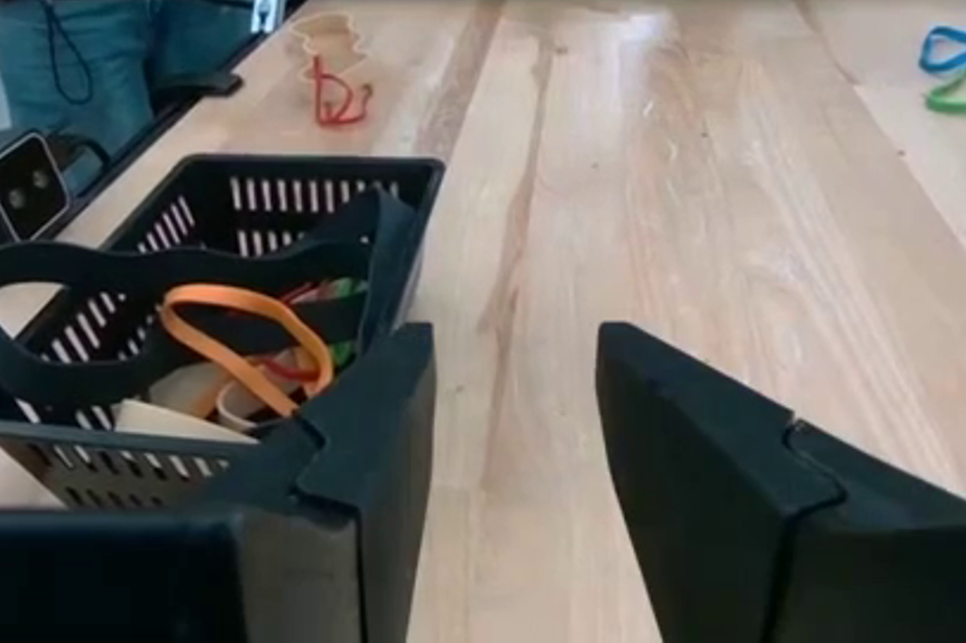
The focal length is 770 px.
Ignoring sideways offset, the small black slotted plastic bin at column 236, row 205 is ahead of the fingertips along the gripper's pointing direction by 211 mm.
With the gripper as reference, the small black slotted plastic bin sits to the left.
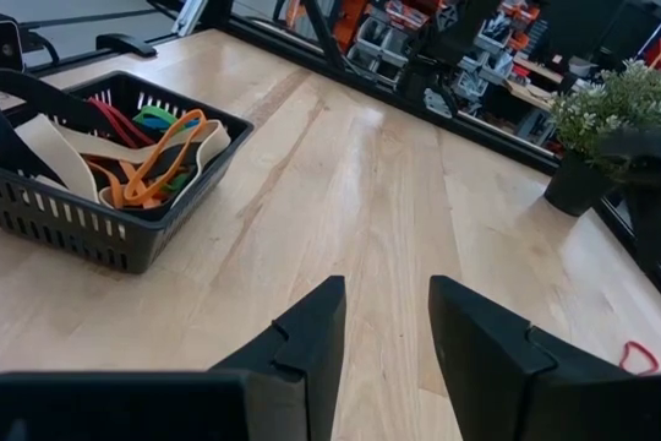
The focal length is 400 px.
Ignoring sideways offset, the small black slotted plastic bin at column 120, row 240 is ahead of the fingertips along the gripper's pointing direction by 93 mm.
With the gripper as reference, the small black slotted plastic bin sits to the left.
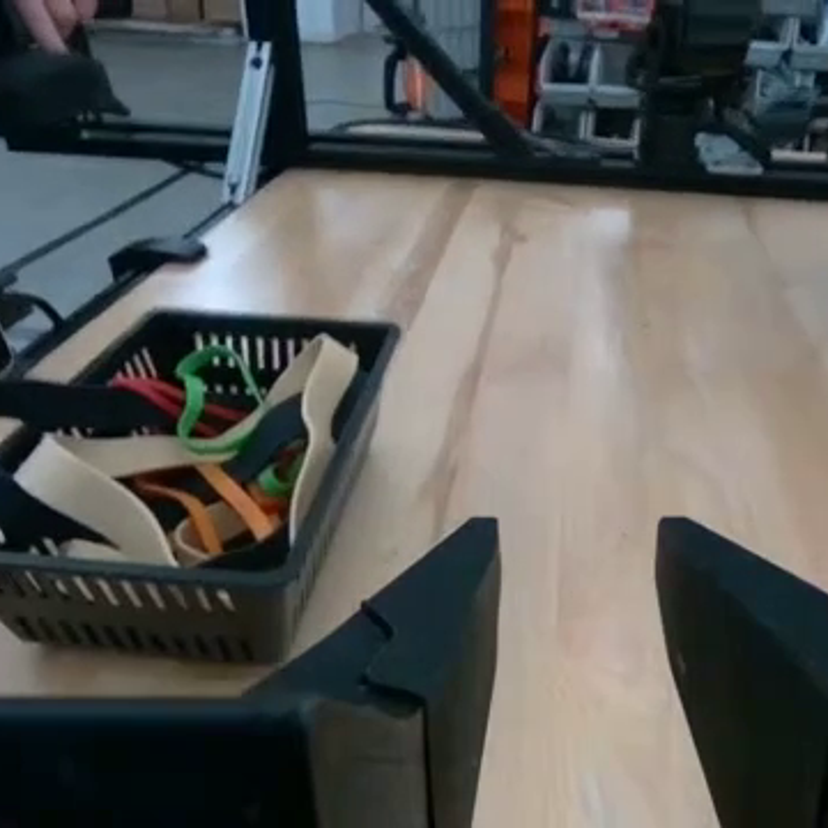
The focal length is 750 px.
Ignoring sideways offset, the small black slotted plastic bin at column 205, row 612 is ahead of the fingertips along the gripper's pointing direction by 83 mm.
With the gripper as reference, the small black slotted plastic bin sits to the left.
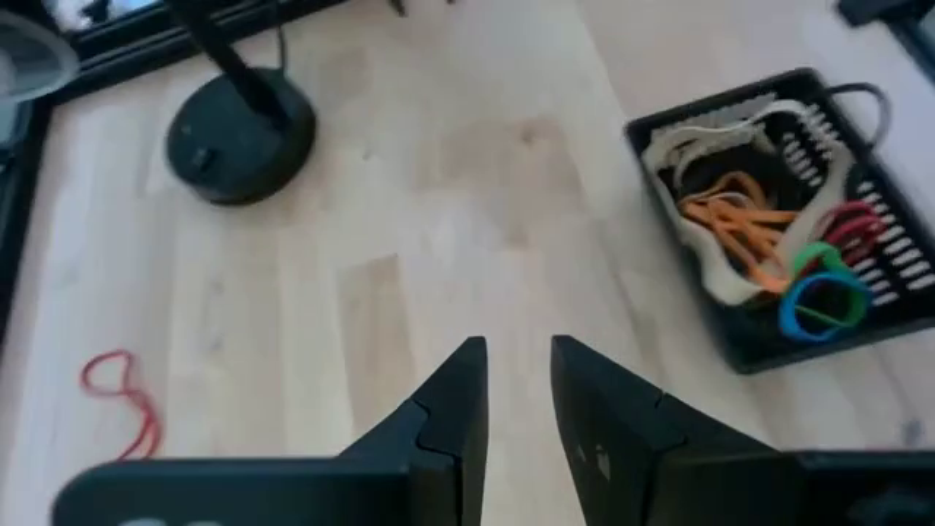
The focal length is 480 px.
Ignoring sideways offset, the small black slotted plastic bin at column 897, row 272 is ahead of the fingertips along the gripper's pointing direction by 130 mm.
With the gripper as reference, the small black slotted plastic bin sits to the right.
